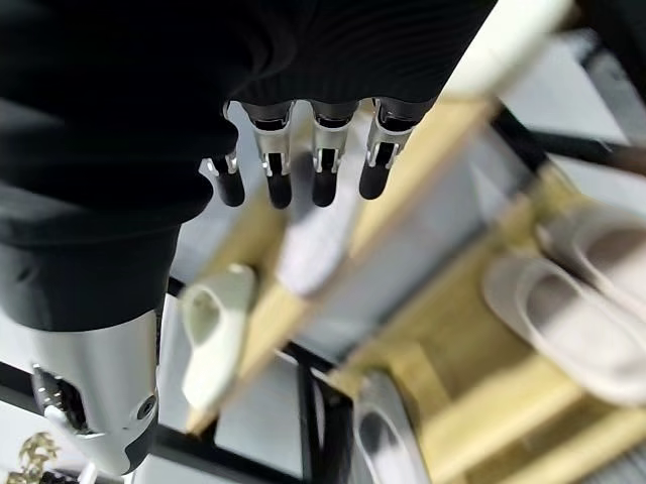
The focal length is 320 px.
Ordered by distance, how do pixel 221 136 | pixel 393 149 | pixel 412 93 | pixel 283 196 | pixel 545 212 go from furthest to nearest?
pixel 545 212 > pixel 283 196 > pixel 393 149 > pixel 412 93 > pixel 221 136

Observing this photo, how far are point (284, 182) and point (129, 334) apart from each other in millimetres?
123

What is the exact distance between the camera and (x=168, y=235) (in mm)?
68

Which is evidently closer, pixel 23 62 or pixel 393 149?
pixel 23 62

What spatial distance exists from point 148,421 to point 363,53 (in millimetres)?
108

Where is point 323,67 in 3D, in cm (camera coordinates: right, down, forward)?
(0.3, -4.2, 7.1)

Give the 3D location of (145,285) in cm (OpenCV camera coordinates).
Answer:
(-3.5, 0.6, 7.0)

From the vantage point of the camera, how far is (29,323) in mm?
63

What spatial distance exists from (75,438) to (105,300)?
0.043 meters

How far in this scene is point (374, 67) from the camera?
7.3cm

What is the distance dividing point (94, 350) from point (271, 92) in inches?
2.84

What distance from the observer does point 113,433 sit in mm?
82

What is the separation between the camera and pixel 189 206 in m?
0.066

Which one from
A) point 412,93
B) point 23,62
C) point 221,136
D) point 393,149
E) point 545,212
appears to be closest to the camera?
point 23,62

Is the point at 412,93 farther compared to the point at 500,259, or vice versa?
the point at 500,259

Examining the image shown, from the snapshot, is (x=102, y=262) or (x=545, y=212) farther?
(x=545, y=212)

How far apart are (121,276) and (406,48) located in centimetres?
7.6

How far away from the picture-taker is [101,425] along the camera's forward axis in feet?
0.261

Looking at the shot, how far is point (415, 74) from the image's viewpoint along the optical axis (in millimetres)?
77

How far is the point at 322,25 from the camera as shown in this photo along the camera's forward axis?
61mm

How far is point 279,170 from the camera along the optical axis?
0.548 feet

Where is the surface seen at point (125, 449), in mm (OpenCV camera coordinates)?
(-50, 53, 87)
